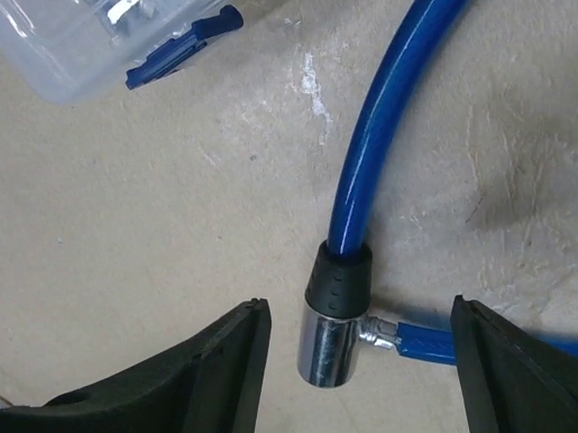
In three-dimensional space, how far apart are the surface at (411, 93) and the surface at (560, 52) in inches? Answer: 1.7 in
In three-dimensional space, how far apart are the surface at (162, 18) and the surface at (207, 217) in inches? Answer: 3.8 in
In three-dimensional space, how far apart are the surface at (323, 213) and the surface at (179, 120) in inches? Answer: 2.5 in
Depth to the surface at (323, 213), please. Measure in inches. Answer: 7.2 in
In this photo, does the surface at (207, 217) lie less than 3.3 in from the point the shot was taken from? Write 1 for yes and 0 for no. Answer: 0
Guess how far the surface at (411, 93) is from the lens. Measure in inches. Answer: 5.4 in
